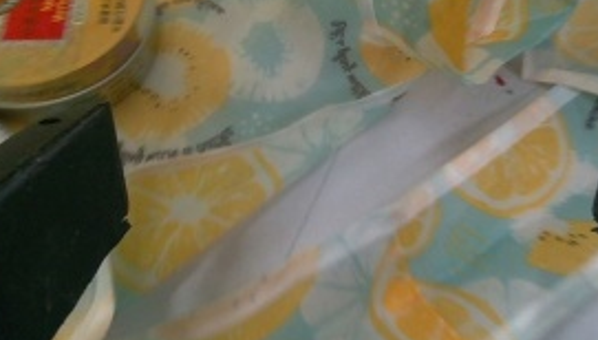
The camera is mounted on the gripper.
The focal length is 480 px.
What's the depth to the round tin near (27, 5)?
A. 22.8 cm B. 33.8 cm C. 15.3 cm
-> C
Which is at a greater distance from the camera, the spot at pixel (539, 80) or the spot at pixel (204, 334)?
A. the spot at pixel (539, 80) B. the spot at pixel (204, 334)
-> A
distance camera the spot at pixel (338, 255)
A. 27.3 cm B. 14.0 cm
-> B
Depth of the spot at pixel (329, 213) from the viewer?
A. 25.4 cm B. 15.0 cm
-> B
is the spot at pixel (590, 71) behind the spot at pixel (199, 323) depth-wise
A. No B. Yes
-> B
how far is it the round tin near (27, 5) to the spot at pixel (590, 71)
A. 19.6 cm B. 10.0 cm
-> A
